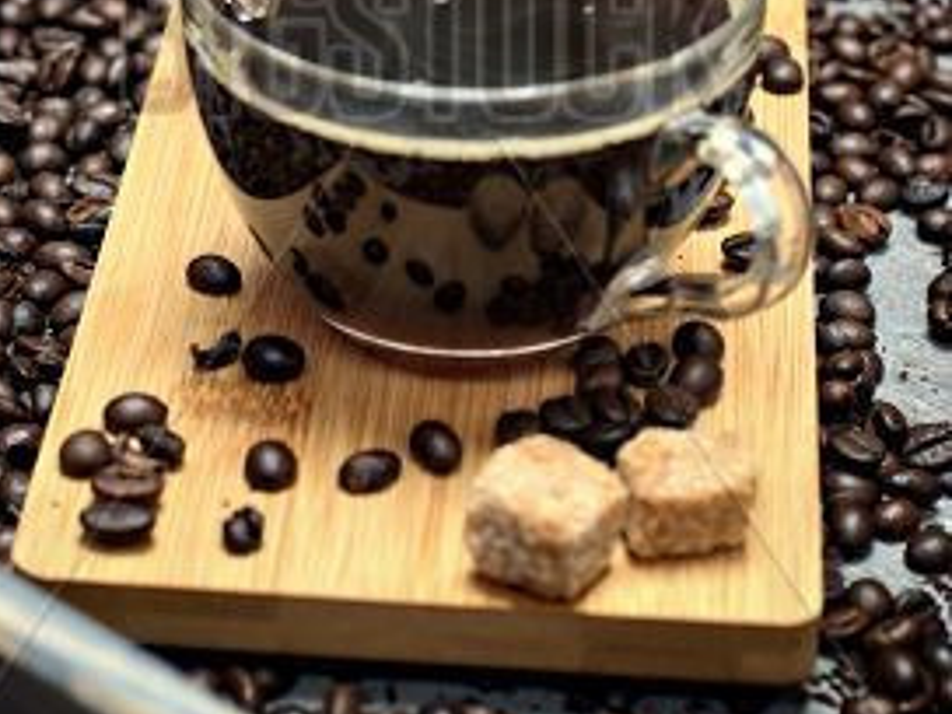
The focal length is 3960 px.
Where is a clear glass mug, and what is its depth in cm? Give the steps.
Pixel: (502, 134)
Edge pixels: (187, 36), (803, 204)
Size in the image = sqrt((803 - 187)**2 + (204 - 36)**2) = 638 px
Actual size ~ 10.7 cm
Distance from the camera = focal length * actual size / size in the image = 3960 * 10.7 / 638 = 66.4 cm
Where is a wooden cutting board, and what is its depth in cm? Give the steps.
Pixel: (372, 400)
Edge pixels: (64, 386), (813, 547)
Size in the image = sqrt((813 - 64)**2 + (547 - 386)**2) = 766 px
Actual size ~ 12.8 cm
Distance from the camera = focal length * actual size / size in the image = 3960 * 12.8 / 766 = 66.2 cm
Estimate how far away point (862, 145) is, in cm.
79.0
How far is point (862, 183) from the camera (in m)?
0.779
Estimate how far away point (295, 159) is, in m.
0.665
